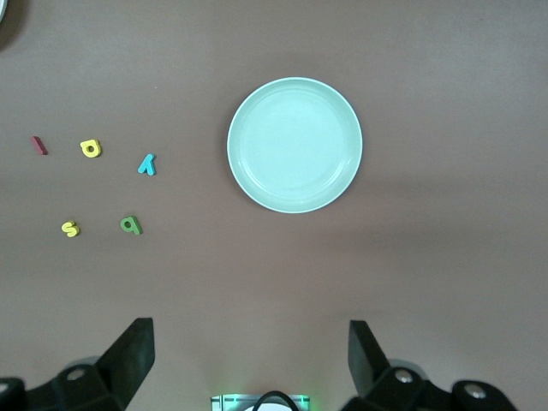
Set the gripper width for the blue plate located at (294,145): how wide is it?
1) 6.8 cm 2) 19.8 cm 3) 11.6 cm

2) 19.8 cm

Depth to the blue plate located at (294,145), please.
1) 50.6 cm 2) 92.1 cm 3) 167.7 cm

1) 50.6 cm

